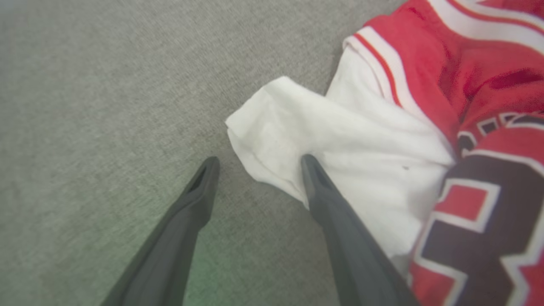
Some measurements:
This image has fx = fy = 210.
1. Of pixel <51, 288> and pixel <457, 97>, which lies nearer to the camera?
pixel <51, 288>
2. What distance separates the white sleeve at <339, 140> from the camera? Give it in m. Number only.
0.100
3. What's the range from the camera to pixel <237, 246>? Give it in m. Number only.
0.098
4. I want to know how far pixel <457, 97> is from the white sleeve at <339, 140>. Give it in m. Number only.
0.074
5. checking depth order, pixel <117, 225> or pixel <472, 195> nearer the camera?
pixel <472, 195>
6. Please determine how far apart pixel <374, 229> and pixel <51, 288> are. Give it in m. Number only.
0.151
